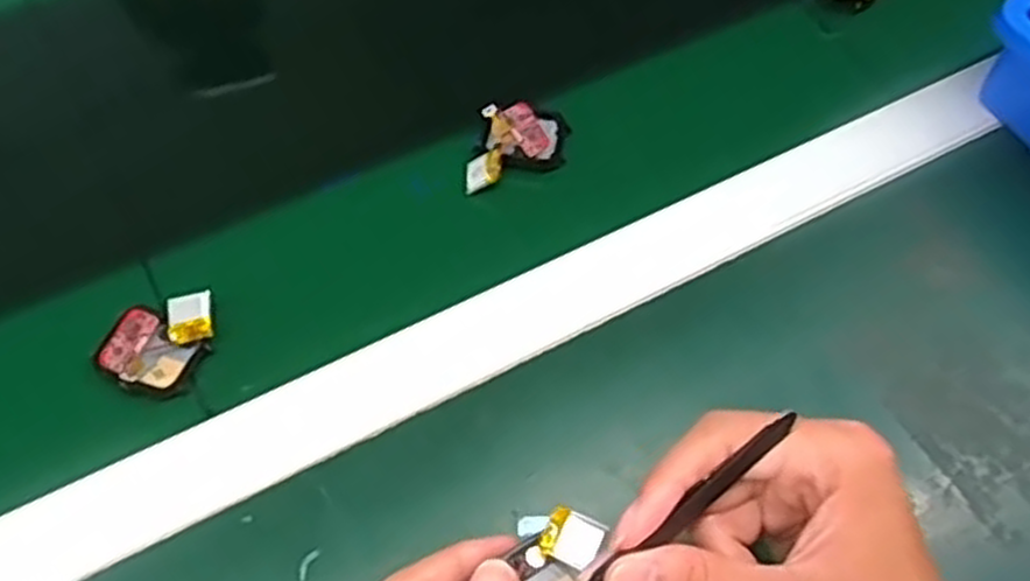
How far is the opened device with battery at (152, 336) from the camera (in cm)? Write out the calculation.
Edges: (97, 348), (211, 348)
Real size ~ 5.2 cm
Apparent size = 211 - 97 = 114 px
Focal length ~ 910 px
Depth = focal length * real size / apparent size = 910 * 5.2 / 114 = 41.5 cm
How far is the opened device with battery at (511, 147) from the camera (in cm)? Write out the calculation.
Edges: (467, 162), (564, 162)
Real size ~ 5.1 cm
Apparent size = 564 - 467 = 97 px
Depth = focal length * real size / apparent size = 910 * 5.1 / 97 = 47.8 cm
